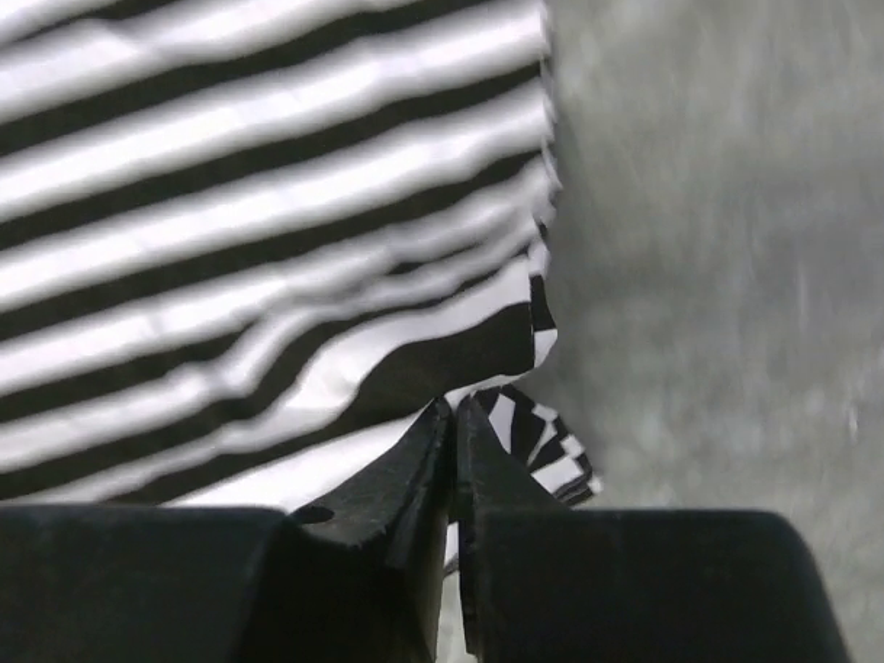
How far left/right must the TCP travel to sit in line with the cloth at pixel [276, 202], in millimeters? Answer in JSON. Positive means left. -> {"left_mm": 83}
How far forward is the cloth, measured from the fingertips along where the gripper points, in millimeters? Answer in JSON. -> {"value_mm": 125}
